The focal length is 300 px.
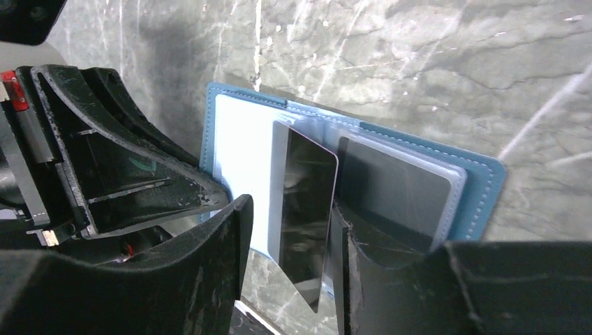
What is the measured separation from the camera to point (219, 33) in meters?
0.181

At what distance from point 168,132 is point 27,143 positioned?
0.100m

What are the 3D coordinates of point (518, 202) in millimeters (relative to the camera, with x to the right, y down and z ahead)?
(76, 13, 106)

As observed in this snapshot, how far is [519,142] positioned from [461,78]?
1.15 inches

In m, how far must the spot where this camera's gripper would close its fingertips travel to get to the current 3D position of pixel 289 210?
0.013

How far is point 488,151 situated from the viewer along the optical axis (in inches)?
4.23

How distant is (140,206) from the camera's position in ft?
0.620

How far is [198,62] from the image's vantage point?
0.664 feet

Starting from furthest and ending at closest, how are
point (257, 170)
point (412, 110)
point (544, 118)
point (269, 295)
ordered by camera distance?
point (269, 295) → point (257, 170) → point (412, 110) → point (544, 118)

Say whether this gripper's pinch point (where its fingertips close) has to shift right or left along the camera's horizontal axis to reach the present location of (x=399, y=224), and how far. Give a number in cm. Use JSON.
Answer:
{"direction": "right", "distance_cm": 4.8}

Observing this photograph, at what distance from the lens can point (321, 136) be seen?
0.145m

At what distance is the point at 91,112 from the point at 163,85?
79mm

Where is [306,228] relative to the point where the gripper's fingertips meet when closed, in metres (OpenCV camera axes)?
(0.008, 0.013, 0.004)

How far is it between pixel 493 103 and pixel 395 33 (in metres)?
0.044

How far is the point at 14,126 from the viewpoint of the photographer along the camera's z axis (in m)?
0.156

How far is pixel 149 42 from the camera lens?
0.773 feet

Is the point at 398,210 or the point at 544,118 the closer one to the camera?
the point at 544,118

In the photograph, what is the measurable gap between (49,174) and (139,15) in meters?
0.140

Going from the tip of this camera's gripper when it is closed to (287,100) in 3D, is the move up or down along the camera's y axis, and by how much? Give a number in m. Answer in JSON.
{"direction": "up", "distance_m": 0.053}

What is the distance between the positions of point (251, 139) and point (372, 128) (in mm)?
69

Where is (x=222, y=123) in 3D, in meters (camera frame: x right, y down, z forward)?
(-0.047, -0.025, 0.178)

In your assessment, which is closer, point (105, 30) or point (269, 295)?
point (269, 295)

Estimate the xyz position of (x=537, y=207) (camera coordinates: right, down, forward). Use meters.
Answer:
(0.080, 0.014, 0.102)

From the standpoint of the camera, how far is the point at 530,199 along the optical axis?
10.3cm

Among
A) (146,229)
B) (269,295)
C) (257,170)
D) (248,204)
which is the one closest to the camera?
(248,204)

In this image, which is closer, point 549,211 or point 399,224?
point 549,211

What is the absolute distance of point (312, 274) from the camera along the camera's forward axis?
15.6 cm
